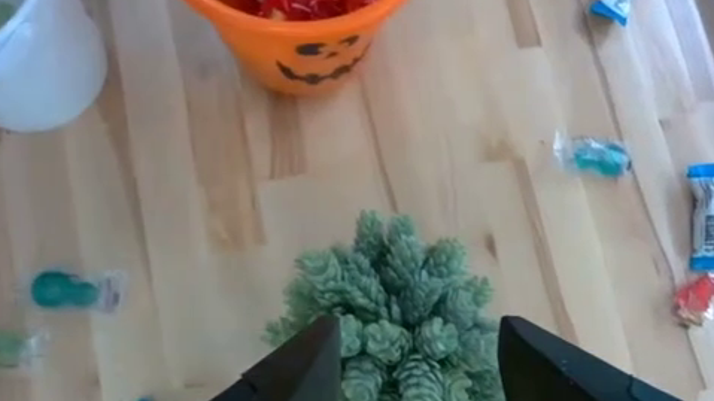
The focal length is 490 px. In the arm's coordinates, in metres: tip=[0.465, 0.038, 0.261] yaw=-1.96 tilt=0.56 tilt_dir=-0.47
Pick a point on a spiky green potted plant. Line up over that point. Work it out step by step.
Spiky green potted plant: at (397, 374)
Spot straight below the gripper: (394, 352)
Offset right in the image ≈ 0.001 m
Offset up in the image ≈ -0.011 m
Image right, in the arm's axes = (cos(yaw), sin(yaw)) = (cos(-1.96), sin(-1.96)) = (-0.379, -0.925)
Image up, in the arm's axes = (-sin(yaw), cos(yaw)) = (0.925, -0.379)
Move = offset right · image right + offset up · image up = 0.001 · (-0.379, -0.925) + (-0.011) · (0.925, -0.379) = (-0.011, 0.003) m
Target = tip + move = (0.465, 0.038) + (-0.011, 0.003) = (0.454, 0.041) m
Length of the move = √((-0.011)² + 0.003²) = 0.011 m
Lined up before moving (within 0.02 m)? 0.011 < 0.02, so yes
